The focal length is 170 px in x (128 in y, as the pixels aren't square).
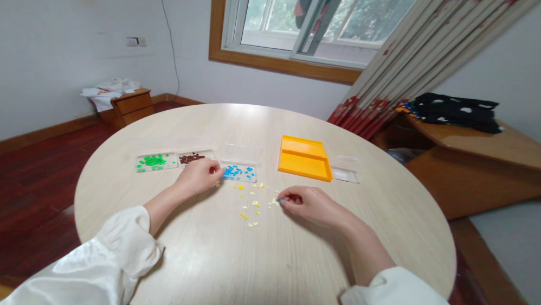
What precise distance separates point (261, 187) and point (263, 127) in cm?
32.4

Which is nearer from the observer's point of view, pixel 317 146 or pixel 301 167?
pixel 301 167

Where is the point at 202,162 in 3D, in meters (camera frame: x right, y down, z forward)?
(-0.124, 0.026, 0.298)

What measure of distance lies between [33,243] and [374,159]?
1.603 m

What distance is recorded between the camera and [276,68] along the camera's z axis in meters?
1.674

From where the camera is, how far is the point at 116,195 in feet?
0.890

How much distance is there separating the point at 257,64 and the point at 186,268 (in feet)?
6.411

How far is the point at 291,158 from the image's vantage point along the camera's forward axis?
19.80 inches

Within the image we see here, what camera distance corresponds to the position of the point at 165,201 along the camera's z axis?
23.9cm

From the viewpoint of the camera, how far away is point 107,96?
3.651 ft

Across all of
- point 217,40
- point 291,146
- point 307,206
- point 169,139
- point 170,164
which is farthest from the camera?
point 217,40

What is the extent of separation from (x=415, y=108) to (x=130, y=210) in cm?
169.3

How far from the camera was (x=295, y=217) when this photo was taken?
0.358 m

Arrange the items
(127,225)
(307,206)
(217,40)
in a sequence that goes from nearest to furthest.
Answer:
(127,225), (307,206), (217,40)

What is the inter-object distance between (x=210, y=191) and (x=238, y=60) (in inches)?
73.43

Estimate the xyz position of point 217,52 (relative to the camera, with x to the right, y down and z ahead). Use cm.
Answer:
(-51.6, -131.0, 163.1)

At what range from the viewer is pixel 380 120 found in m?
1.805

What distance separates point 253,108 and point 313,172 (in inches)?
19.46

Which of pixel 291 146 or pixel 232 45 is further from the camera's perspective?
pixel 232 45

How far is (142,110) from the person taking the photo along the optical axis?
4.695ft

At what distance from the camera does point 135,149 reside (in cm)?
37.0

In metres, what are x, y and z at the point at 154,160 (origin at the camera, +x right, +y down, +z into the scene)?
(-0.278, 0.026, 0.361)

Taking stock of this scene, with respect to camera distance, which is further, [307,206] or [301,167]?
[301,167]
